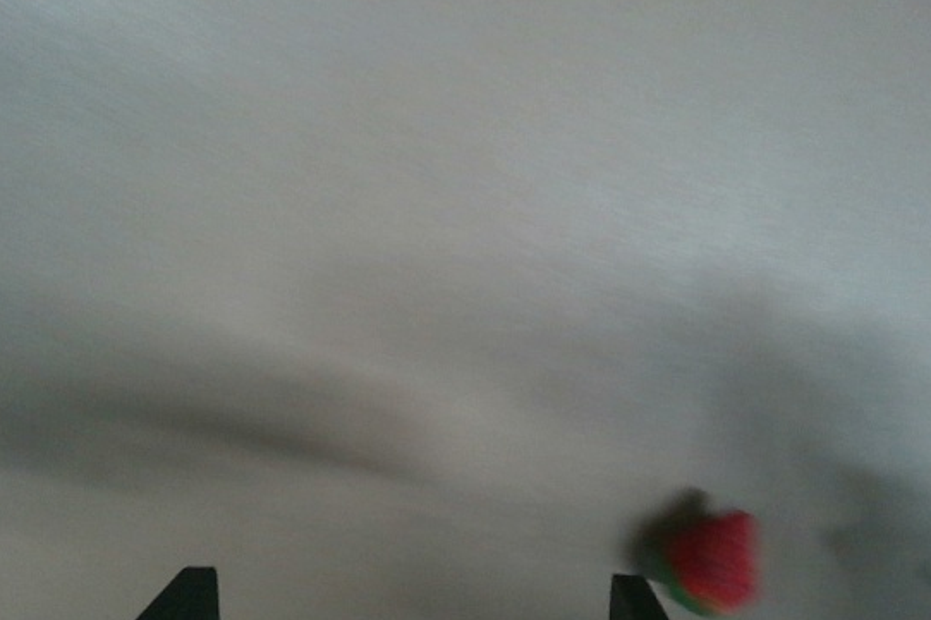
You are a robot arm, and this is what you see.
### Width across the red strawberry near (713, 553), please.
3.0 centimeters

